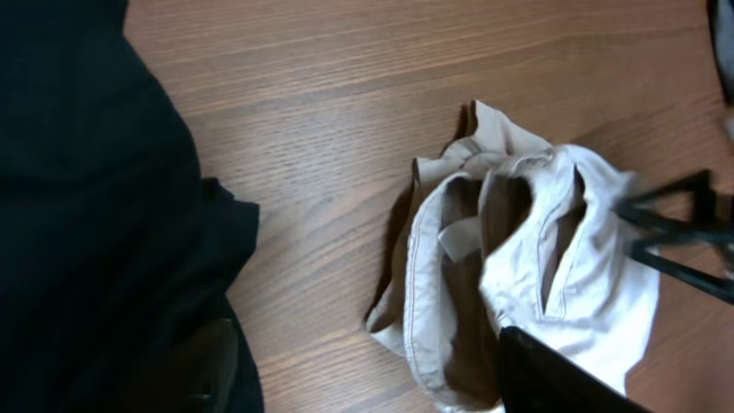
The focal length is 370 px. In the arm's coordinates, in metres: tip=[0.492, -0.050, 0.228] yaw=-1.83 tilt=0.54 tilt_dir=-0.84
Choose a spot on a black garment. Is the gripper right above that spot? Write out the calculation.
Black garment: at (79, 207)
Spot straight below the gripper: (280, 243)
Offset right in the image ≈ -0.140 m
Offset up in the image ≈ 0.030 m
Image right, in the arm's axes = (cos(yaw), sin(yaw)) = (cos(-1.83), sin(-1.83)) = (-0.256, -0.967)
Image up, in the arm's axes = (-sin(yaw), cos(yaw)) = (0.967, -0.256)
Move = offset right × image right + offset up × image up = -0.140 × (-0.256, -0.967) + 0.030 × (0.967, -0.256) = (0.065, 0.128) m
New position = tip + move = (0.492, -0.050) + (0.065, 0.128) = (0.557, 0.078) m
Length of the move = √(0.065² + 0.128²) = 0.144 m
Lined up (within 0.02 m)? 0.144 ≥ 0.02, so no
